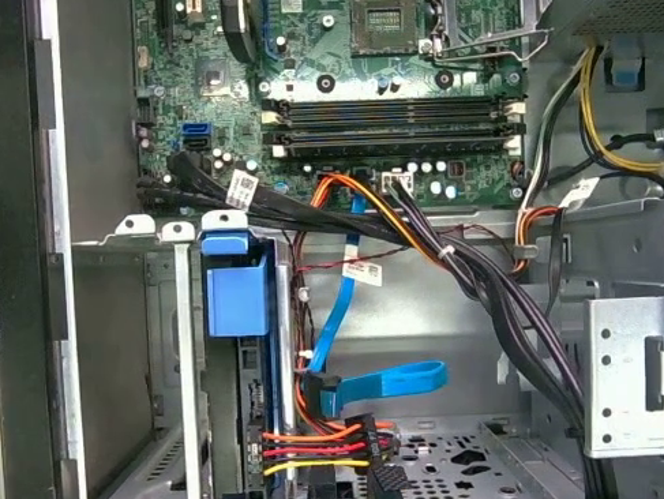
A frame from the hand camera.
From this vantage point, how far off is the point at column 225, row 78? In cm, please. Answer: 34.8 centimeters.
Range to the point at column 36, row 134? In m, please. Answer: About 0.191 meters from the camera.
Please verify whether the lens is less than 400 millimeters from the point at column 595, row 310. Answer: Yes
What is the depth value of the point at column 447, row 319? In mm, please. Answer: Estimated at 367 millimeters.
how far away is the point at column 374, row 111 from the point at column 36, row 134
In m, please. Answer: approx 0.206 meters
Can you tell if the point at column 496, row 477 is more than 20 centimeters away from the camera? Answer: Yes
